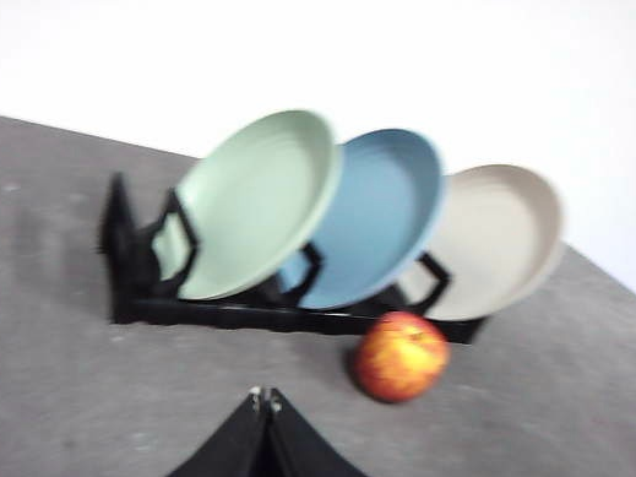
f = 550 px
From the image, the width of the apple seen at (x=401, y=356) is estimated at 2.6 inches.
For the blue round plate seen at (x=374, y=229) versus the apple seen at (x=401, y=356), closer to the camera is the apple.
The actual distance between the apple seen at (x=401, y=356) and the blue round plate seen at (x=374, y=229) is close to 5.2 inches.
